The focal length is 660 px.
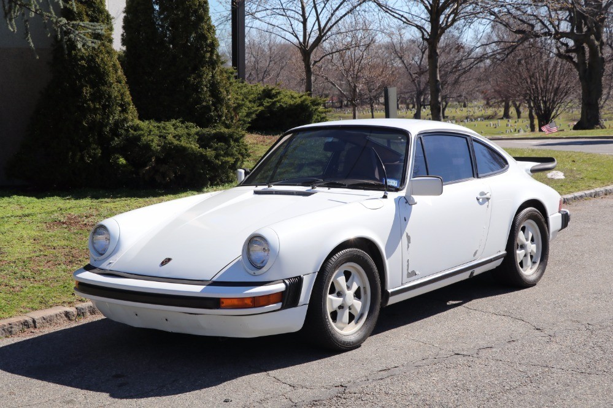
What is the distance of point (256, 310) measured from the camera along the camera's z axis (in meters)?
3.89

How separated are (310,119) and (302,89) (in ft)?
203

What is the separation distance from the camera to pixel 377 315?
15.0 feet

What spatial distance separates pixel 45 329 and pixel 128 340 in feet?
2.82

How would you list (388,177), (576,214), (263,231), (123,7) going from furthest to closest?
(123,7)
(576,214)
(388,177)
(263,231)

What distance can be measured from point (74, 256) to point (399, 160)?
3.71 meters

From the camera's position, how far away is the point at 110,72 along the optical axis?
10398 millimetres

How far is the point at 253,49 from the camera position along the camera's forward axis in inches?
2704

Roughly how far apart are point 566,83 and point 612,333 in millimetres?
45919

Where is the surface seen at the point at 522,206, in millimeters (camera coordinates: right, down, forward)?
(1980, 20, 6016)

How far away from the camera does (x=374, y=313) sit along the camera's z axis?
14.9 ft

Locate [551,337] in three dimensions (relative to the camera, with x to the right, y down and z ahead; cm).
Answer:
(171, 94, 459)

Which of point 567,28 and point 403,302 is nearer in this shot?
point 403,302

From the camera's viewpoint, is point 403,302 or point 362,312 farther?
point 403,302

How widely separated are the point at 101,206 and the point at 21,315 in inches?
153

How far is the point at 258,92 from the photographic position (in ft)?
56.7

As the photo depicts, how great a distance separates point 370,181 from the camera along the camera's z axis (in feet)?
16.4

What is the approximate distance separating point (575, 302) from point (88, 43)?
6.74m

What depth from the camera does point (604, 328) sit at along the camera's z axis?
15.6 ft

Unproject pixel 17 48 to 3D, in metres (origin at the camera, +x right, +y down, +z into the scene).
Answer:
(-4.92, -2.65, 11.17)

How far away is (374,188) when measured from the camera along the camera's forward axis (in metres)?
4.93

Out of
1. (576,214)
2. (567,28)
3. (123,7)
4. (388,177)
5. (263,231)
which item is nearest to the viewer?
(263,231)
